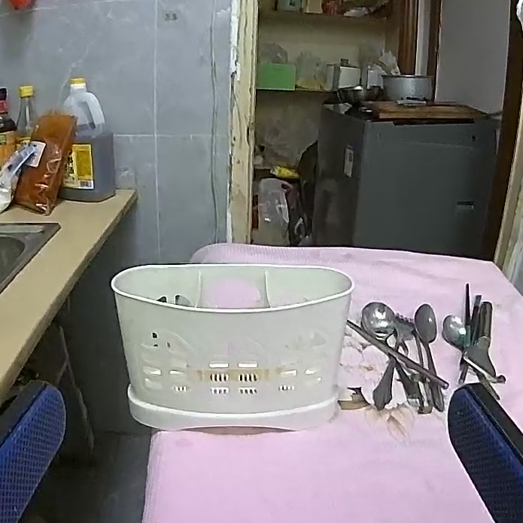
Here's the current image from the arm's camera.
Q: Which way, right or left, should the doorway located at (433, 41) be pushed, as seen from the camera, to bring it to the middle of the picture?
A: left
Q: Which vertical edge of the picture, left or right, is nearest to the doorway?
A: right
